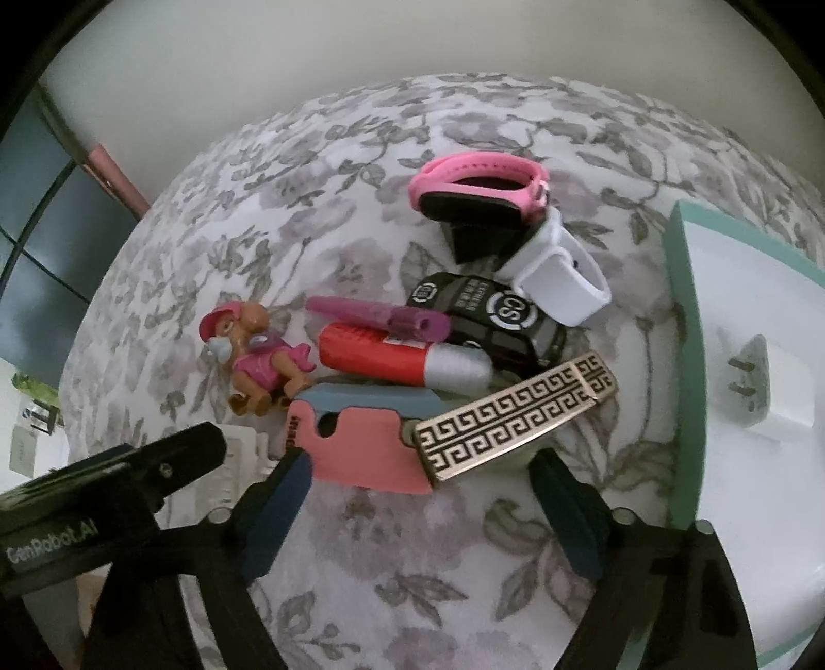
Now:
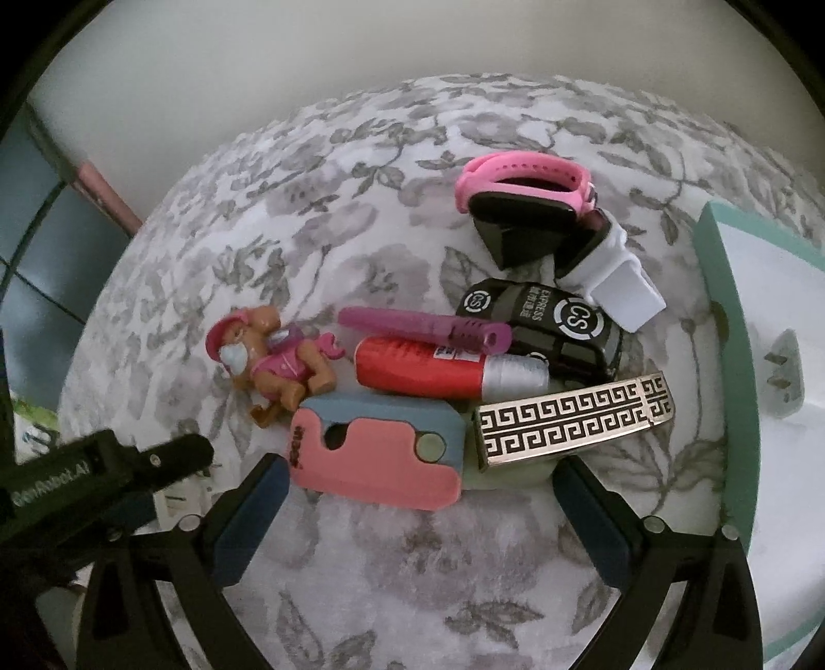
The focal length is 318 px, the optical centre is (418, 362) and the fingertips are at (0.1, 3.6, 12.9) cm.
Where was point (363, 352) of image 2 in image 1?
[326, 334]
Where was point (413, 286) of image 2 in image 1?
[376, 277]
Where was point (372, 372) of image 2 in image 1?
[332, 354]
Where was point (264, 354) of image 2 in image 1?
[246, 351]
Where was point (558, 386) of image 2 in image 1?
[498, 376]
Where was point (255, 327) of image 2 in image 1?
[243, 322]
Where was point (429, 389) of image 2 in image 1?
[379, 371]
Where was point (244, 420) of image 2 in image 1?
[222, 394]
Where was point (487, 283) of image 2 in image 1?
[439, 276]
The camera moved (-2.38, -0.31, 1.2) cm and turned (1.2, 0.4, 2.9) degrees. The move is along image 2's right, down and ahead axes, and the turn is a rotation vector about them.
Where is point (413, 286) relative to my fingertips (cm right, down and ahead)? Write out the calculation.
Same point in image 1: (376, 277)
Lens distortion: small
With the camera's turn undone = (376, 277) rotated by (-1.2, -0.4, -2.9) degrees = (370, 286)
Disparity in x = 370 - 413 = -43 px
Pixels from centre = 370 - 418 = -48 px
Depth = (focal length * move right - pixels from centre * move ahead) / disparity = (318 * (-2.38) - (-48) * 1.2) / (-43) = (-756.84 - (-57.6)) / (-43) = -699.24 / (-43) = 16.3 cm
Right of the camera = (x - centre x) * depth / focal length = (413 - 418) * 16.3 / 318 = -0.3 cm
Down from the camera = (y - centre y) * depth / focal length = (286 - 362) * 16.3 / 318 = -3.9 cm
From the fingertips = (right, down, depth) - fingertips = (-0.3, -3.9, 16.3) - (0.1, 3.6, 12.9) = (-0.4, -7.5, 3.4) cm
Between the fingers? no
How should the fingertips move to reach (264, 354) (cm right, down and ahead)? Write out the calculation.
Same point in image 1: (246, 351)
Lens distortion: too large to triangulate
Estimated depth ~ 13.7 cm
Right of the camera ~ -7.2 cm
Down from the camera ~ -0.4 cm
From the fingertips = (right, down, depth) - fingertips = (-7.2, -0.4, 13.7) - (0.1, 3.6, 12.9) = (-7.3, -4.0, 0.8) cm
Between the fingers? no
